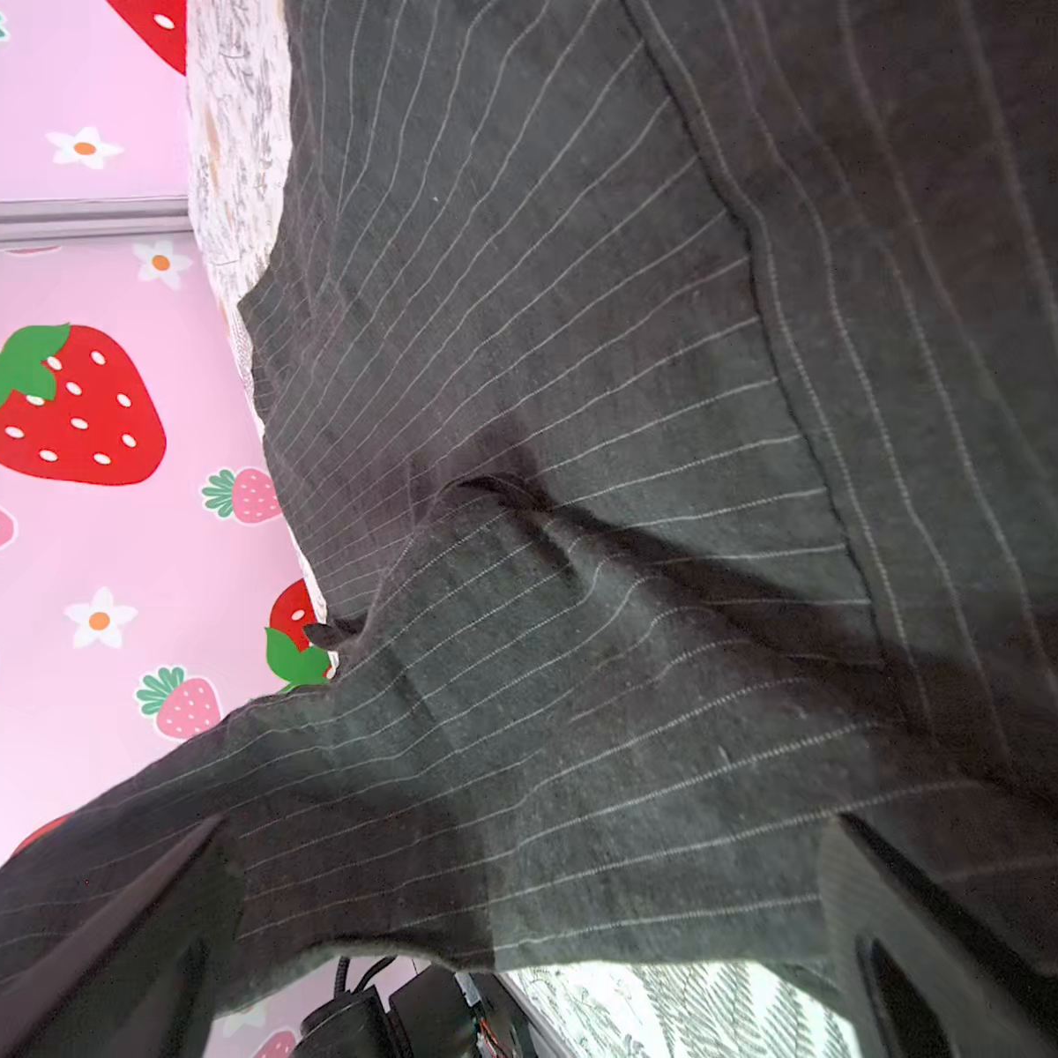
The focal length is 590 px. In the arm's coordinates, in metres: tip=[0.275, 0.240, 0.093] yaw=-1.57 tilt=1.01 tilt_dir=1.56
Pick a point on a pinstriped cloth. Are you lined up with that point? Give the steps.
Pinstriped cloth: at (609, 512)
Going straight down, the gripper lands at: (769, 699)
Offset right in the image ≈ -0.064 m
Offset up in the image ≈ 0.012 m
Image right, in the arm's axes = (cos(yaw), sin(yaw)) = (cos(-1.57), sin(-1.57)) = (0.001, -1.000)
Image up, in the arm's axes = (-sin(yaw), cos(yaw)) = (1.000, 0.001)
Move = offset right × image right + offset up × image up = -0.064 × (0.001, -1.000) + 0.012 × (1.000, 0.001) = (0.012, 0.064) m
Goal = tip + move = (0.275, 0.240) + (0.012, 0.064) = (0.287, 0.304) m
Distance to move = √(0.012² + 0.064²) = 0.065 m
Lined up (within 0.02 m)? 0.065 ≥ 0.02, so no
